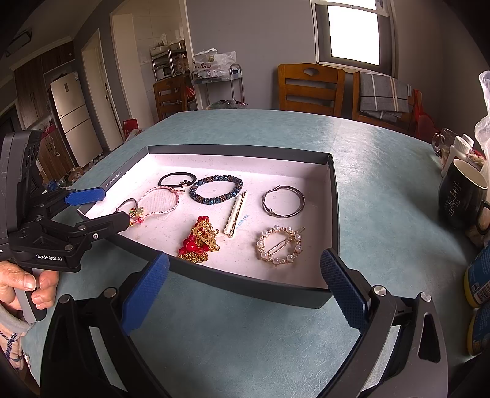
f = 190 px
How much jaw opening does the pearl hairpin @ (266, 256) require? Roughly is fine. 4cm
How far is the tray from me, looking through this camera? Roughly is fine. 15cm
